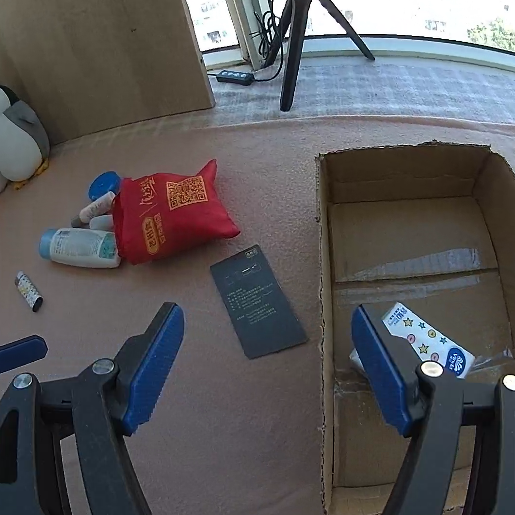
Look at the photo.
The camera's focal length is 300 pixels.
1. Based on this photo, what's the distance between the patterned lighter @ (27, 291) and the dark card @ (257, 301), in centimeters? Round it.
31cm
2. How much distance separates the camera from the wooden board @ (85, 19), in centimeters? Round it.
30cm
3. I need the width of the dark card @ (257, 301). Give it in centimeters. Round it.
5cm
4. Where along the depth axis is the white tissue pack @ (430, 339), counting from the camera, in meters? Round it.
0.17m
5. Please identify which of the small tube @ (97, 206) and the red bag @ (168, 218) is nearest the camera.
The red bag
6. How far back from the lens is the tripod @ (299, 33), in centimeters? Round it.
32cm
